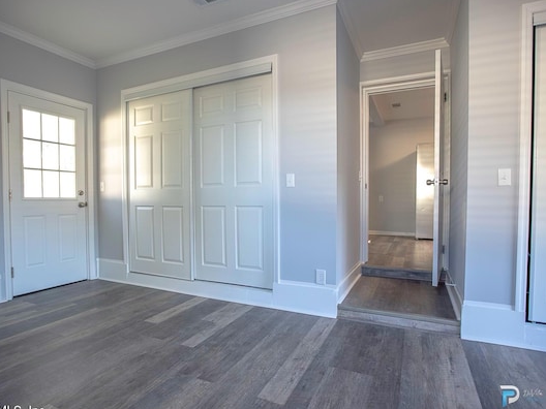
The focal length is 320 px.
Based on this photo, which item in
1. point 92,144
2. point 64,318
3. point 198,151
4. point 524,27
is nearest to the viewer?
point 524,27

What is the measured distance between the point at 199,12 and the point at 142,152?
5.27 ft

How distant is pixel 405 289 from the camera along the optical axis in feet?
10.4

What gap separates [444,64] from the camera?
340 centimetres

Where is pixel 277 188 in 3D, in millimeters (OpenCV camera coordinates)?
(38, -143, 2883)

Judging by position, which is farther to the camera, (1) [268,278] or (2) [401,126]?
(2) [401,126]

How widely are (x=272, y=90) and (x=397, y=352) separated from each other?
2308 mm

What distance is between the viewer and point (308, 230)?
2.79 m

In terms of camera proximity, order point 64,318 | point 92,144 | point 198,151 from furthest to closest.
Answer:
point 92,144, point 198,151, point 64,318

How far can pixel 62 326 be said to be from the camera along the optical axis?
2439 mm

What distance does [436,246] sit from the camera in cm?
283

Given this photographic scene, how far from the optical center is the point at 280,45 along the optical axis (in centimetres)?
288

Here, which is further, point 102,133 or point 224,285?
point 102,133

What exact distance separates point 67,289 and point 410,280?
3782mm

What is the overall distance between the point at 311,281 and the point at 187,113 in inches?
84.0

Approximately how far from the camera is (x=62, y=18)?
2.92 m

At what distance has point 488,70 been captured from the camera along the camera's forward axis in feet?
7.29

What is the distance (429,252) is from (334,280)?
9.42 ft

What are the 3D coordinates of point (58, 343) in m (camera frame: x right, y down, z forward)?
(-1.50, 0.97, 2.16)

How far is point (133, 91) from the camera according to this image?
3.66m

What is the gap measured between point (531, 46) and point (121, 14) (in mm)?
3207

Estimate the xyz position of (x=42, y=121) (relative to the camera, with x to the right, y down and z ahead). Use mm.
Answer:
(-2540, -917, 3442)

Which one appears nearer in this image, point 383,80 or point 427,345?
point 427,345
